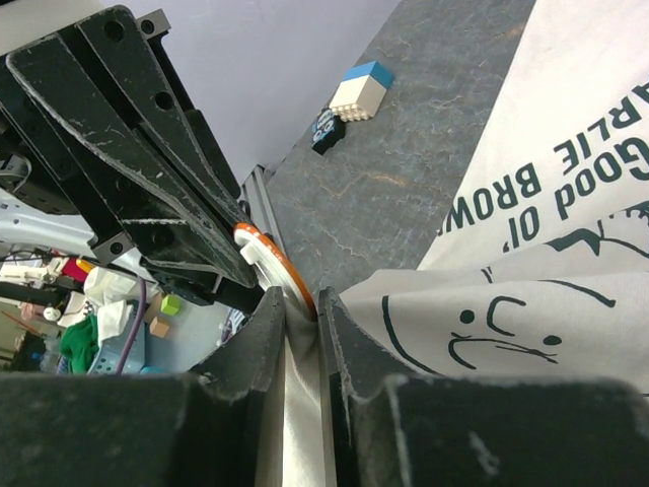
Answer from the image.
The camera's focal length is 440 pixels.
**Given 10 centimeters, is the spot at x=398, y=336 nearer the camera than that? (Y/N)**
N

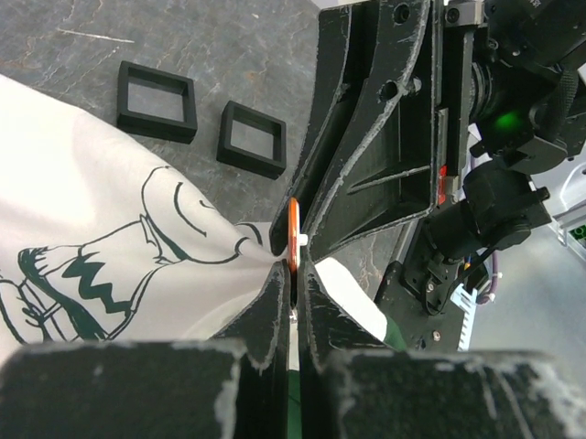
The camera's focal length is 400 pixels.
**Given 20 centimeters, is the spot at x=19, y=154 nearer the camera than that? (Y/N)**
N

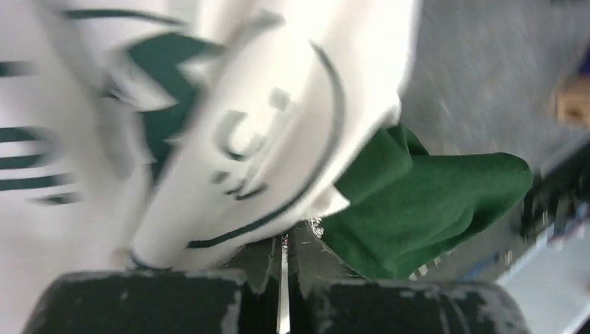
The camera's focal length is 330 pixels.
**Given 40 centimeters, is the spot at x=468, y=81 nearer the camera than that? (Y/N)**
Y

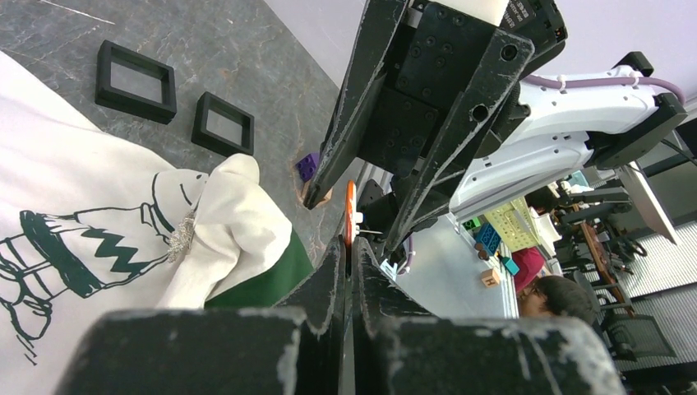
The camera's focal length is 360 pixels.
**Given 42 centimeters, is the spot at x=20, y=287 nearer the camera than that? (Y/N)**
Y

